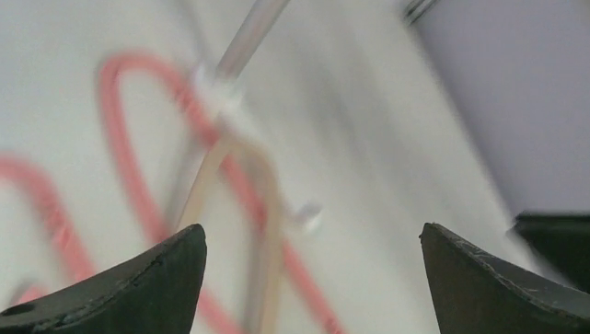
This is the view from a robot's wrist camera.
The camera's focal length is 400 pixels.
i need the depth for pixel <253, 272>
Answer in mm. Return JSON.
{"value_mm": 387}
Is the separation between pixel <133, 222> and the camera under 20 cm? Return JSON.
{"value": false}
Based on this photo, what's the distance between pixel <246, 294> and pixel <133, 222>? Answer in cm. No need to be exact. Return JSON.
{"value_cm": 12}
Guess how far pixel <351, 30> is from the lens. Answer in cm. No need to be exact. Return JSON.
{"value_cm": 70}
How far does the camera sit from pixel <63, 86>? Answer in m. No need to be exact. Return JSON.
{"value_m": 0.38}
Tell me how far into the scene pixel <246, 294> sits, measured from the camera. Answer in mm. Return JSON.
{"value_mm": 373}
